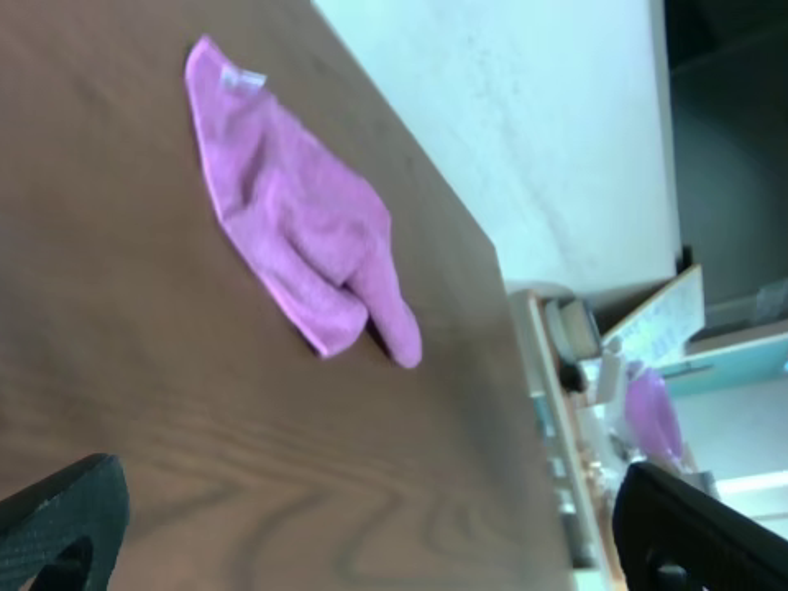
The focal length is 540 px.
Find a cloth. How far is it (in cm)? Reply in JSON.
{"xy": [302, 214], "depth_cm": 35.0}
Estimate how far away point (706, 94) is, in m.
1.033
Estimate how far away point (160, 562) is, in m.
0.225
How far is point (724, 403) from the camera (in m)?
3.220
